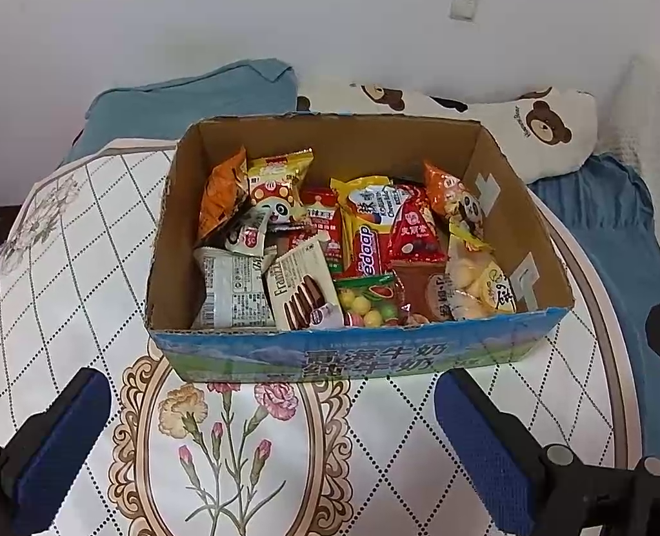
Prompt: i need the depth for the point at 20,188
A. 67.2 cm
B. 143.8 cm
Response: B. 143.8 cm

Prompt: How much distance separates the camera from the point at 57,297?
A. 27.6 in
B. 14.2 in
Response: B. 14.2 in

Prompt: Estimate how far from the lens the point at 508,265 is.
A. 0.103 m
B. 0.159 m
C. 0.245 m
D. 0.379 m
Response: D. 0.379 m

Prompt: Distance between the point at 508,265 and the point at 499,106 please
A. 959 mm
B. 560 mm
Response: A. 959 mm

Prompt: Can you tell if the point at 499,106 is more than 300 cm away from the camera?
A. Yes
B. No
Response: B. No

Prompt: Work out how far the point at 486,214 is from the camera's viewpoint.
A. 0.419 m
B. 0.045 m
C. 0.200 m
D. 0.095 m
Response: A. 0.419 m

